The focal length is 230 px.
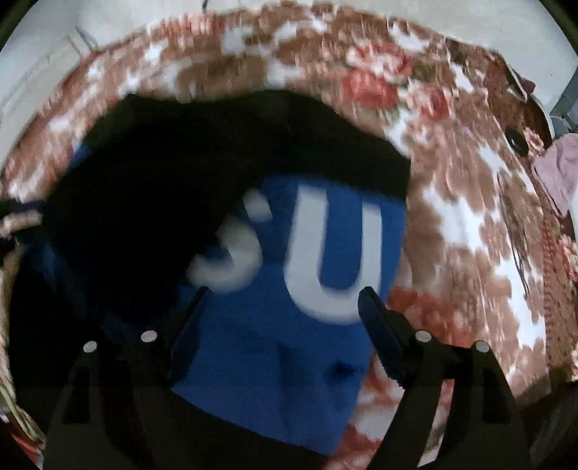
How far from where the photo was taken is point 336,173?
21.0cm

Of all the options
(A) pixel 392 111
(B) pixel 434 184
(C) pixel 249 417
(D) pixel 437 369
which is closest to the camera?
(D) pixel 437 369

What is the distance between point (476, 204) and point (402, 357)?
31.5cm

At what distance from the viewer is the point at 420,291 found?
207mm

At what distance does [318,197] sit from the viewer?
198 millimetres

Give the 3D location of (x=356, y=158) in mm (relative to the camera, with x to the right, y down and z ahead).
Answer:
(70, -79, 219)

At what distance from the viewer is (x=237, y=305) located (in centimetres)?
17.5

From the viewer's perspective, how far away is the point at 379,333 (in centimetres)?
8.6

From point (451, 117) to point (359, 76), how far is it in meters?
0.198

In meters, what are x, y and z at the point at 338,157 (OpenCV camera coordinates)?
(0.051, -0.079, 0.218)

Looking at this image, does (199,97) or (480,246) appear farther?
(199,97)

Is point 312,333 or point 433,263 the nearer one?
point 312,333

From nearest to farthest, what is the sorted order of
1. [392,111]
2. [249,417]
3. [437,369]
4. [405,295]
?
1. [437,369]
2. [249,417]
3. [405,295]
4. [392,111]

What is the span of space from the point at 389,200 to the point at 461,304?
153 mm

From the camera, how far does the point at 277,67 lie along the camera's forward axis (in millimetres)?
358

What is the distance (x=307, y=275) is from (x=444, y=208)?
0.213m

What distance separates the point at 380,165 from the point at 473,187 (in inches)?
7.65

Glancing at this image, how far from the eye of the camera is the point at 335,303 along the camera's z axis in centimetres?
16.7

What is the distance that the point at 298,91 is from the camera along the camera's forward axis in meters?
0.323

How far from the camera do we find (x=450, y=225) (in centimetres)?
23.9

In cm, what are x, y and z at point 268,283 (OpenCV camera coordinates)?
(-1.6, 3.7, 17.5)

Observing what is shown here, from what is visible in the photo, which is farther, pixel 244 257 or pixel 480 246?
pixel 480 246

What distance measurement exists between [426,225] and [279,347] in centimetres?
21.3
